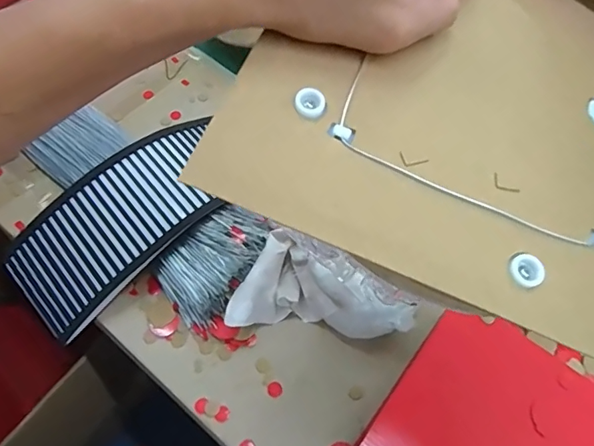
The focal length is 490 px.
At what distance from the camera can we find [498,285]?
0.19m

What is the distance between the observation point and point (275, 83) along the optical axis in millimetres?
207

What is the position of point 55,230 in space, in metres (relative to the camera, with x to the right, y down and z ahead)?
(-0.258, 0.006, 0.527)

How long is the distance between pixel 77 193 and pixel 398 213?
432 millimetres

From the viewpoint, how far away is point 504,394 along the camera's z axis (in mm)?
426

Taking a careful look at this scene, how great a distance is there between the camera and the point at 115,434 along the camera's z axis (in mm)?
879

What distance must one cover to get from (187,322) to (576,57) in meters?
0.40

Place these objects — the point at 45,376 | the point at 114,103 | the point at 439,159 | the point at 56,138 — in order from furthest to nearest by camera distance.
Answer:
the point at 45,376 → the point at 114,103 → the point at 56,138 → the point at 439,159

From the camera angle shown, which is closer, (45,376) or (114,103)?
(114,103)

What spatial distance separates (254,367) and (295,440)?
0.247 feet

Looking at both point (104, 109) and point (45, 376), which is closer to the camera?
point (104, 109)

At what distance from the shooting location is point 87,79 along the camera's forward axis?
0.22 m

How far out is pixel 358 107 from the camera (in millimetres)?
207

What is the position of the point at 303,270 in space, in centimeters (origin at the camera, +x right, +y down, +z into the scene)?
(0.7, 4.7, 49.5)

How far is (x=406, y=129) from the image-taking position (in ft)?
0.67

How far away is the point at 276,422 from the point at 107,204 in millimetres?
290

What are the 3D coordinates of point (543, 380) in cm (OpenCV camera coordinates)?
(21.5, 13.7, 43.1)

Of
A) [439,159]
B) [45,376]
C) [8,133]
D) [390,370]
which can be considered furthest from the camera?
[45,376]

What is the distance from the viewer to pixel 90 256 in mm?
542

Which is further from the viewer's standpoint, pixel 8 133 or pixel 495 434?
pixel 495 434

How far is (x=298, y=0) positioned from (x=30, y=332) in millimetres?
808

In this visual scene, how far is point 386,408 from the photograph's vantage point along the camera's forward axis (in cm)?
42.9

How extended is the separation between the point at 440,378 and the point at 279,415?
0.15 meters
